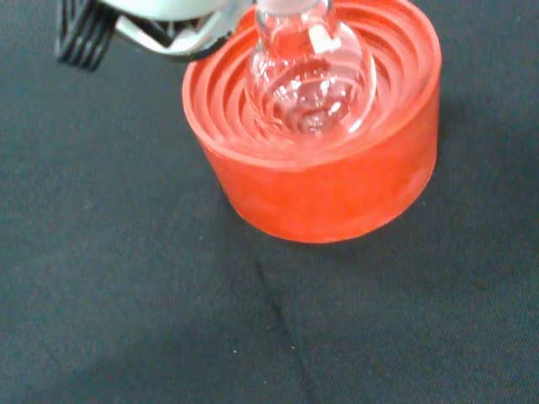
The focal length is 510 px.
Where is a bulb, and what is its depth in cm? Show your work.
Pixel: (312, 77)
Edge pixels: (248, 68), (375, 68)
Apparent size = 375 − 248 = 127 px
Physical size ≈ 4.6 cm
Distance from the camera = focal length × physical size / apparent size = 510 × 4.6 / 127 = 18.5 cm
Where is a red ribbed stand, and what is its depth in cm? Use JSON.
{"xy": [333, 188], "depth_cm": 17.2}
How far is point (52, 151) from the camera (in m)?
0.268
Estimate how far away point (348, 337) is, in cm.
17.8
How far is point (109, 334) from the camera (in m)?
0.199
